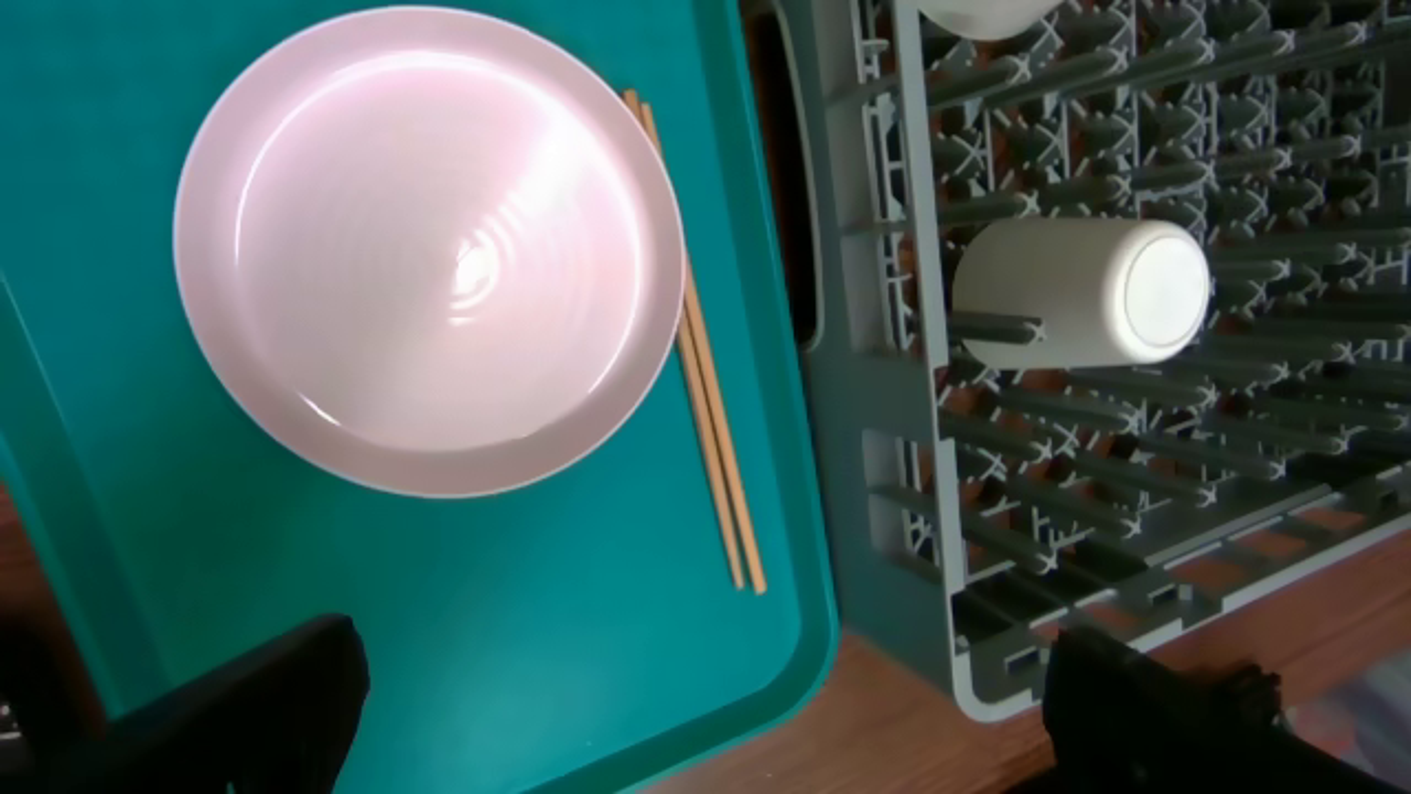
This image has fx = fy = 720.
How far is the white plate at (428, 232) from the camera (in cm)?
26.4
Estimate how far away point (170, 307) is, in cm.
26.3
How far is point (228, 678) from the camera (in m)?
0.072
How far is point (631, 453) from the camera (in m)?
0.335
